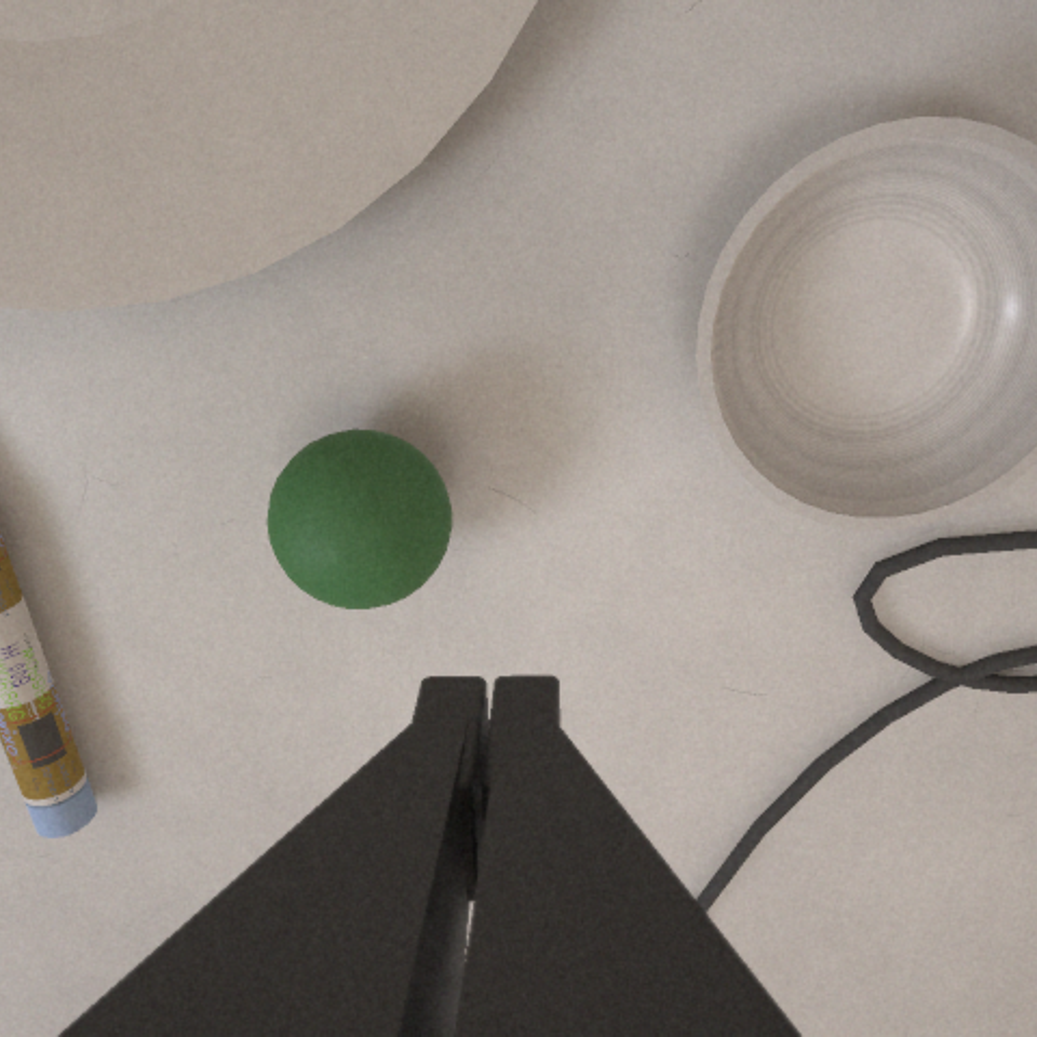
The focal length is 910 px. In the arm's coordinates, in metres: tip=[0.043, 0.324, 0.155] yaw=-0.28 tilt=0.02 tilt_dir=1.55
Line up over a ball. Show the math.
Ball: at (359, 519)
Where the gripper would land: (523, 470)
Error right in the picture ≈ -0.031 m
Error up in the picture ≈ 0.004 m
Picture right, in the arm's axes = (cos(yaw), sin(yaw)) = (cos(-0.28), sin(-0.28)) = (0.961, -0.276)
Picture up, in the arm's axes = (-sin(yaw), cos(yaw)) = (0.276, 0.961)
Move = error right × picture right + error up × picture up = -0.031 × (0.961, -0.276) + 0.004 × (0.276, 0.961) = (-0.029, 0.012) m
New position = tip + move = (0.043, 0.324) + (-0.029, 0.012) = (0.014, 0.336) m
Distance to move = √((-0.029)² + 0.012²) = 0.031 m
Lined up to begin with (within 0.02 m)? 0.031 ≥ 0.02, so no
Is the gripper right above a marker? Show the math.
Marker: at (1, 640)
Where the gripper would land: (523, 470)
Error right in the picture ≈ -0.128 m
Error up in the picture ≈ -0.038 m
Picture right, in the arm's axes = (cos(yaw), sin(yaw)) = (cos(-0.28), sin(-0.28)) = (0.961, -0.276)
Picture up, in the arm's axes = (-sin(yaw), cos(yaw)) = (0.276, 0.961)
Move = error right × picture right + error up × picture up = -0.128 × (0.961, -0.276) + (-0.038) × (0.276, 0.961) = (-0.133, -0.001) m
New position = tip + move = (0.043, 0.324) + (-0.133, -0.001) = (-0.090, 0.323) m
Distance to move = √((-0.133)² + (-0.001)²) = 0.133 m
Lined up (within 0.02 m)? 0.133 ≥ 0.02, so no
